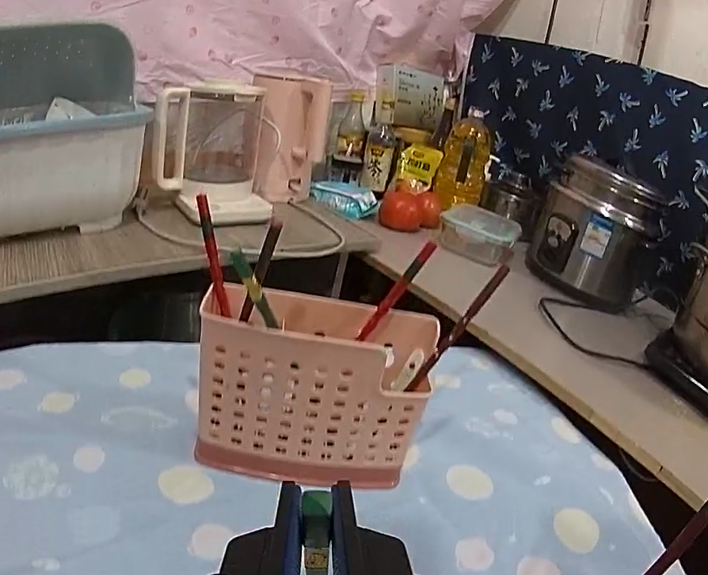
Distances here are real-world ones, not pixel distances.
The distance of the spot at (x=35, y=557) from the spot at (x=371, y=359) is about 29.3 centimeters.
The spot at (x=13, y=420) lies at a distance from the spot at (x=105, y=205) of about 36.4 centimeters.
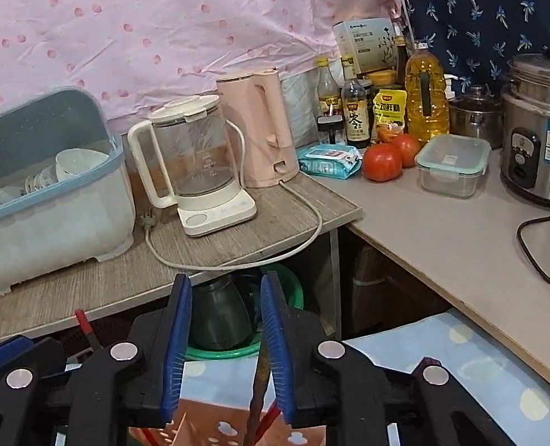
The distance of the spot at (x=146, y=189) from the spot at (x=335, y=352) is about 61.3 centimeters.
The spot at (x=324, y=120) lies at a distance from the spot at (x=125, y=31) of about 55.5 centimeters.
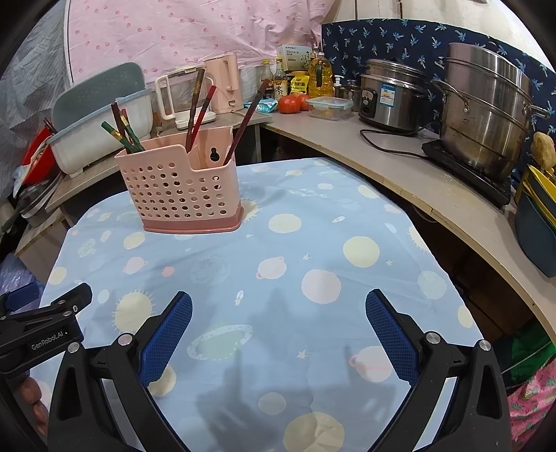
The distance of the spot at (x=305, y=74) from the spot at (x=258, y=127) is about 56.4 centimeters.
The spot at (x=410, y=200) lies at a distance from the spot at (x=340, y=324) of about 27.6 centimeters.
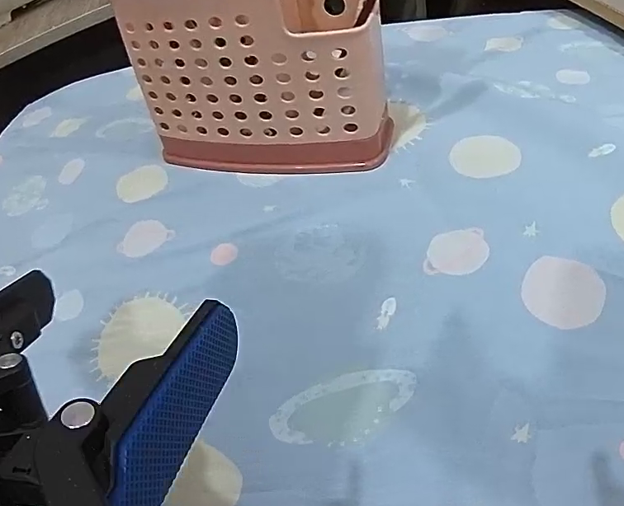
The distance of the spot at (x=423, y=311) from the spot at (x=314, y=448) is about 9.4 centimeters.
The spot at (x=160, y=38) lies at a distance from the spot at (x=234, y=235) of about 14.1 centimeters.
